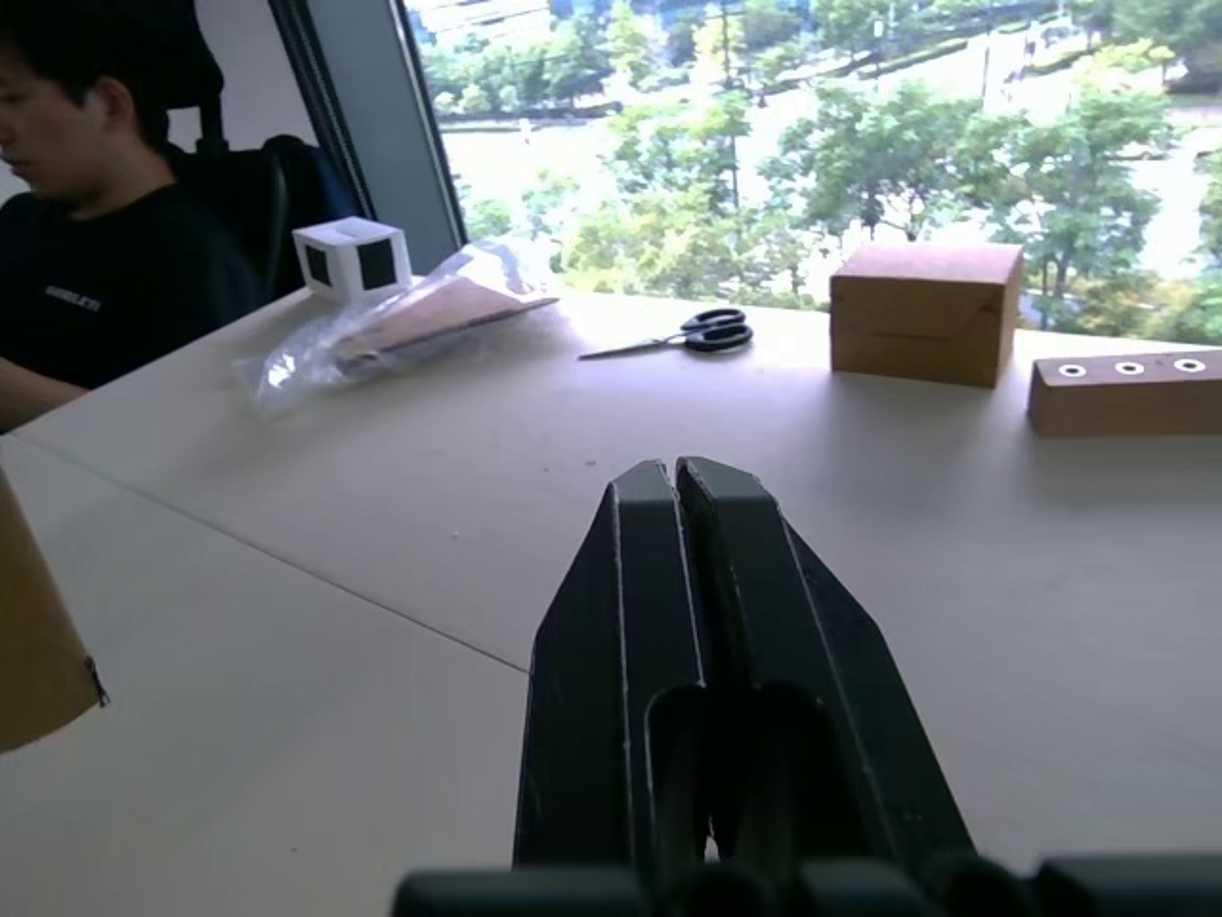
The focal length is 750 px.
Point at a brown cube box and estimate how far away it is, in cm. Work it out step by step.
Pixel: (923, 312)
Edges: (828, 313), (1015, 317)
Size in pixels = √((1015 − 828)² + (317 − 313)²) = 187 px
Physical size ≈ 10.3 cm
Depth = focal length × physical size ÷ size in pixels = 750 × 10.3 ÷ 187 = 41.3 cm
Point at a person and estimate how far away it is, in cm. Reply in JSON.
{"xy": [115, 211], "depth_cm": 86.3}
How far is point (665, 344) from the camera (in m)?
0.56
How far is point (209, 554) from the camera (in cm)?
45.3
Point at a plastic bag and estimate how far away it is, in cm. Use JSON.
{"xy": [421, 316], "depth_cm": 60.3}
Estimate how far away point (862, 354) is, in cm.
46.0
